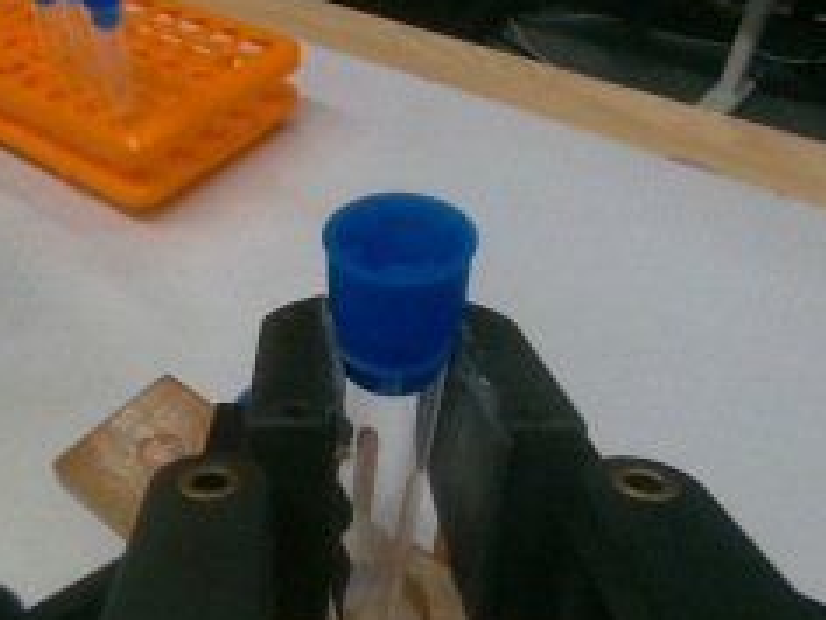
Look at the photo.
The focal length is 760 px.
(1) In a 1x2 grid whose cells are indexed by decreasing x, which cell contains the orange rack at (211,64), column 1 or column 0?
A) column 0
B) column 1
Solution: B)
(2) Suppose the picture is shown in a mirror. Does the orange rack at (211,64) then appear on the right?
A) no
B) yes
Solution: B)
